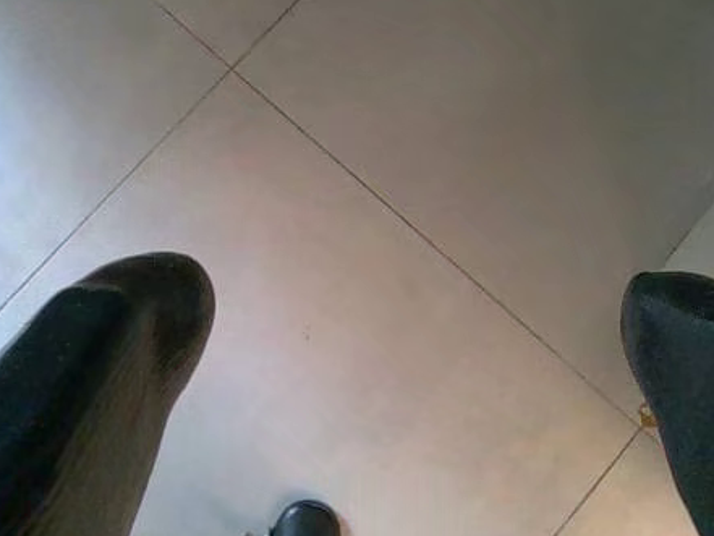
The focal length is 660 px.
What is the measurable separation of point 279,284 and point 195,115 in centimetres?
19.1

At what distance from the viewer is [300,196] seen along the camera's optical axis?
2.168ft

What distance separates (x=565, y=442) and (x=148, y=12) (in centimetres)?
61.1

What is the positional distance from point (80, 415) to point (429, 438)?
631 mm

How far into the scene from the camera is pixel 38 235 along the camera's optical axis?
652 mm

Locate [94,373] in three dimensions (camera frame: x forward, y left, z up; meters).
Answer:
(0.065, 0.026, -0.010)

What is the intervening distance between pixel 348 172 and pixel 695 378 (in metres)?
0.593

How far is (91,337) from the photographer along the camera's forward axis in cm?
6.8

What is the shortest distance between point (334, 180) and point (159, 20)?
244 millimetres

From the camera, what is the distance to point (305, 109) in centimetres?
66.2

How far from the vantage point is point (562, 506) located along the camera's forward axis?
67.4cm

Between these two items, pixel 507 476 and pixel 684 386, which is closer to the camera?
pixel 684 386

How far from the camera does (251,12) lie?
0.661m

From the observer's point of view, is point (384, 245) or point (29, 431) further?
point (384, 245)

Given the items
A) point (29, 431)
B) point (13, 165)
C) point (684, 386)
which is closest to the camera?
point (29, 431)

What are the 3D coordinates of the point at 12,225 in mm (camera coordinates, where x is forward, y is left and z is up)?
(650, 344, 42)

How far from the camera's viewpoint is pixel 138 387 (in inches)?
3.02

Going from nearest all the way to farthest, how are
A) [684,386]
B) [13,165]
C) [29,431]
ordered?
[29,431], [684,386], [13,165]

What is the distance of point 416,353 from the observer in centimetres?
66.5

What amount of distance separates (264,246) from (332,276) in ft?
0.244

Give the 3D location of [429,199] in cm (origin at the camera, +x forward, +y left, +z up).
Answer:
(66.5, -7.4, 6.9)

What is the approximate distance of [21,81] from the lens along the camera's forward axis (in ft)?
2.132

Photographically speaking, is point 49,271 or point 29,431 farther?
point 49,271
